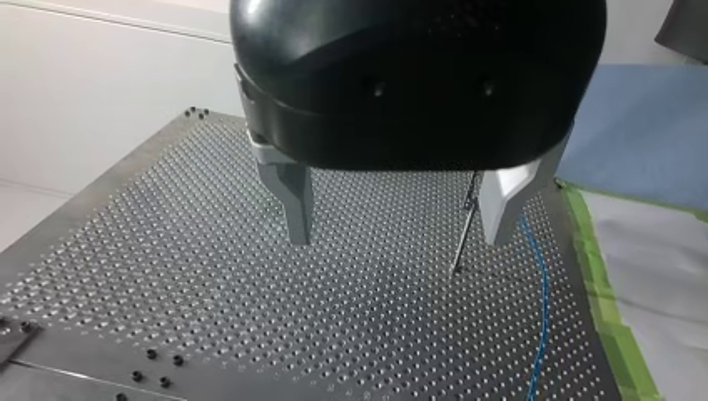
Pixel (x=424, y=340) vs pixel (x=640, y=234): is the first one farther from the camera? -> No.
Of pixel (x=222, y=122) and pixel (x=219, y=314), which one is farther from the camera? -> pixel (x=222, y=122)
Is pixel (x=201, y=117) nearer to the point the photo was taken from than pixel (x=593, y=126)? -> Yes.
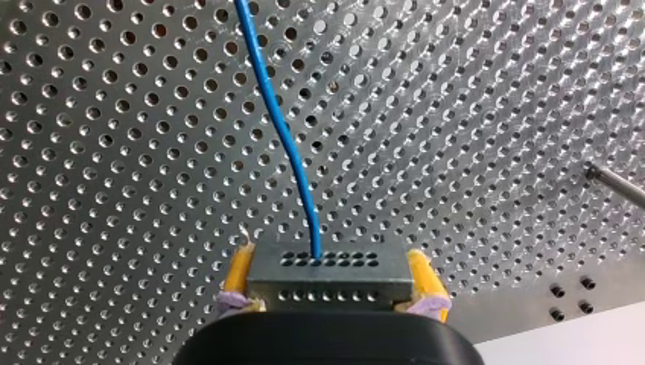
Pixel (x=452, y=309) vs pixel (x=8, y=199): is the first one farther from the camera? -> Yes.
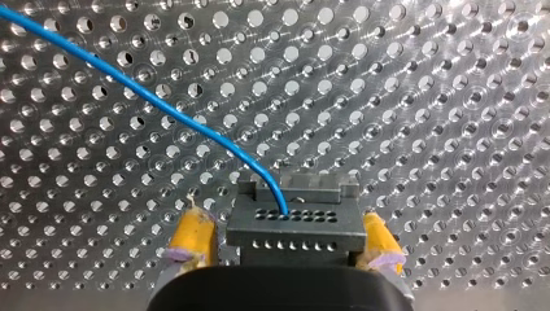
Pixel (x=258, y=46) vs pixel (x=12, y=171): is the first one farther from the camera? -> No.
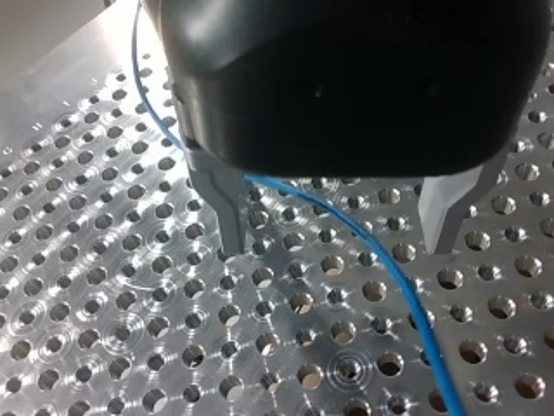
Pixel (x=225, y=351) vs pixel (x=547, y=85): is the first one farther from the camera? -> No.
